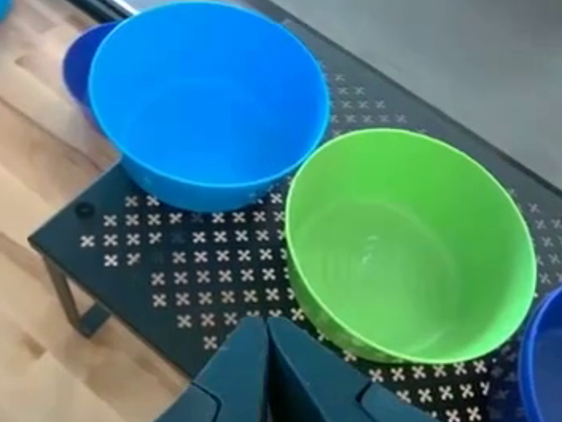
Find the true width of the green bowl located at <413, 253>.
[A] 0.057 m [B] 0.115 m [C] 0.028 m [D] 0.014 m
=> B
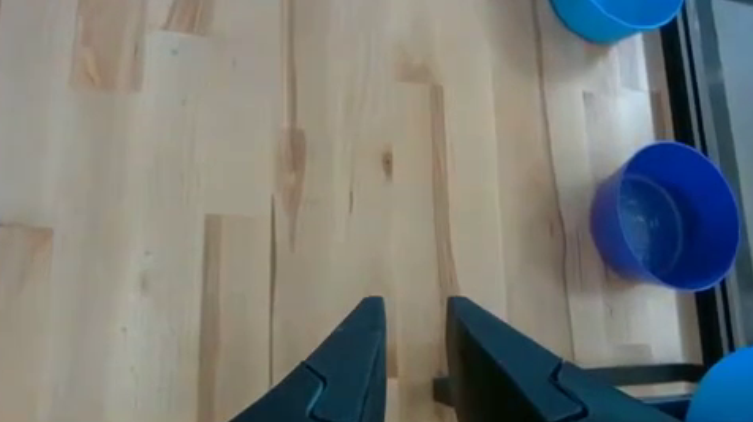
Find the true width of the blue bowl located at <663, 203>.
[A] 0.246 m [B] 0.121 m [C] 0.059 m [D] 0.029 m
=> B
